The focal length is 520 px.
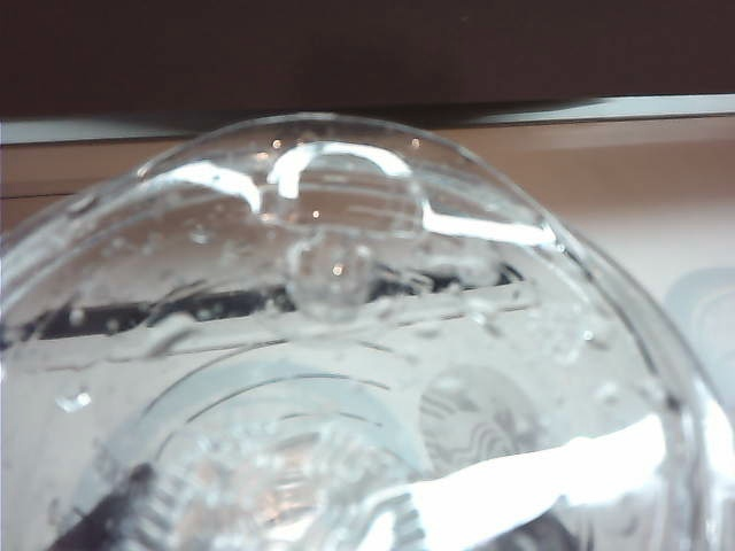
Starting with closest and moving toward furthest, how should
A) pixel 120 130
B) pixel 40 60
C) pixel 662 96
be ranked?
pixel 40 60 → pixel 120 130 → pixel 662 96

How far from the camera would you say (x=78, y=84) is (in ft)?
0.854

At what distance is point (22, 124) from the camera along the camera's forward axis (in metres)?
0.273

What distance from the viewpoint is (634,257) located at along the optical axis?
0.258m

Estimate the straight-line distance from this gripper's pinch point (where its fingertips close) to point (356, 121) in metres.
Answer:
0.249

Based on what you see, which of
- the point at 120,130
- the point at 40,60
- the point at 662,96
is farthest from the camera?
the point at 662,96

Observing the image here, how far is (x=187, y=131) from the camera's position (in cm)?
29.8

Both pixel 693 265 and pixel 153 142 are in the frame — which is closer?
pixel 693 265

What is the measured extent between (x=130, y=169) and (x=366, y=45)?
0.141 meters

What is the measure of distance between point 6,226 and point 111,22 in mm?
106

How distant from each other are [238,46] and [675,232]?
9.75 inches

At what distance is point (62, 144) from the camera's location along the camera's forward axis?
0.288 meters

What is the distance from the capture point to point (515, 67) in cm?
31.3

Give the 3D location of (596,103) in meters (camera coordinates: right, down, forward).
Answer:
(0.153, -0.121, 0.365)

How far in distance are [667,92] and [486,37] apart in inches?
5.81

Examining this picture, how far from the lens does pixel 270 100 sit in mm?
290

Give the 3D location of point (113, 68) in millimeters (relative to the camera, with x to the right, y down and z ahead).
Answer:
(-131, -103, 259)

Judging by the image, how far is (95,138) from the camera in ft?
0.965

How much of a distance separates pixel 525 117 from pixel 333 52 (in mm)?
148

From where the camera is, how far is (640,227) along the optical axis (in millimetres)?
278

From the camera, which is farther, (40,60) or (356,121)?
(356,121)

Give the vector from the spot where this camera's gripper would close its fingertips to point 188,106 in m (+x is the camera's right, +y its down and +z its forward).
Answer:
(-0.092, -0.130, 0.187)

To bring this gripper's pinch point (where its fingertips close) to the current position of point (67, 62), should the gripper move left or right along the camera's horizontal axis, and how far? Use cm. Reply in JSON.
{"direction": "left", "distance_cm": 14.0}

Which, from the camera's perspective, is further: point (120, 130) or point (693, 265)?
point (120, 130)

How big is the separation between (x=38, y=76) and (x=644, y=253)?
31.0 centimetres

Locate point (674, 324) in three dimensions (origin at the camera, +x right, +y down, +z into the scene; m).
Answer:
(0.127, 0.020, 0.224)
